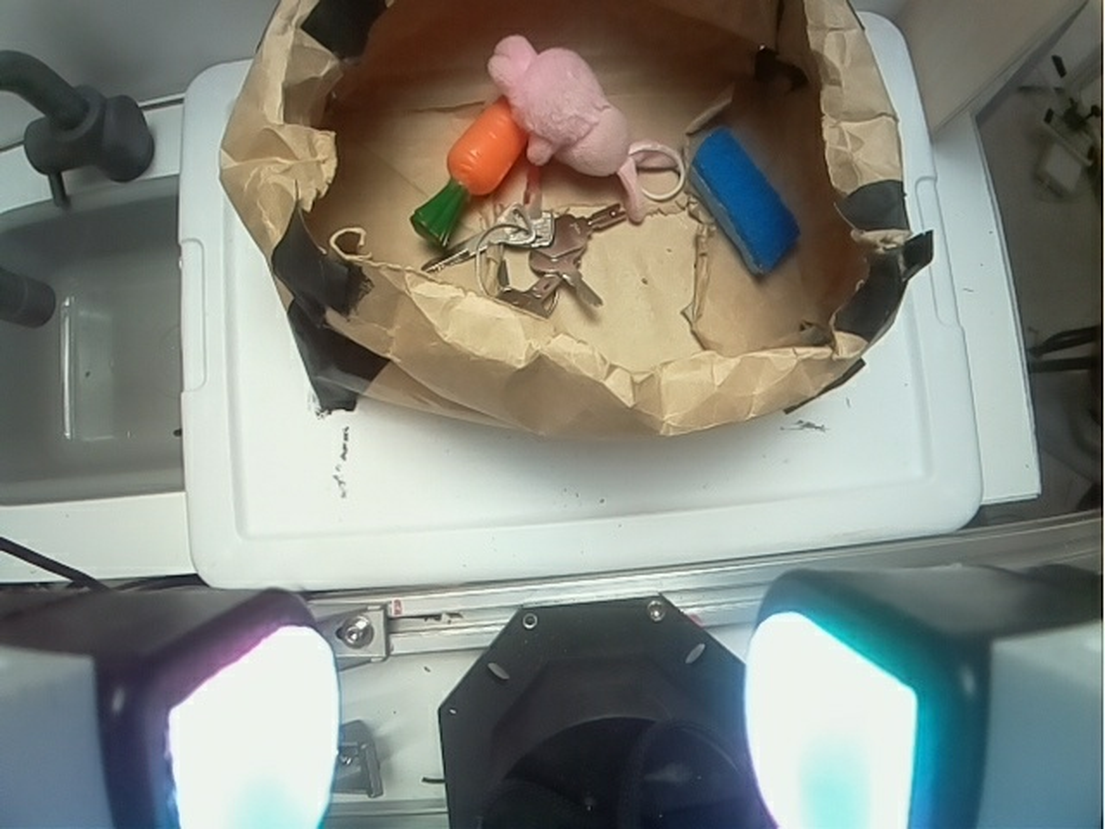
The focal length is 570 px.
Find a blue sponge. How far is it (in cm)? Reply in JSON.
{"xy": [746, 197], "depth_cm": 27.4}
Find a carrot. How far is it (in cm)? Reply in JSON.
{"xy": [475, 156], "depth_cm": 27.7}
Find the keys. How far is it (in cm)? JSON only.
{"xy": [527, 251], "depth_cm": 29.8}
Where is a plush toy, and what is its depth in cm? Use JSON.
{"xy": [556, 104], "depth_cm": 25.7}
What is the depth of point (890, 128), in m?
0.19
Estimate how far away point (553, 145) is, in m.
0.27
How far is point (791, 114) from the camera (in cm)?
28.0
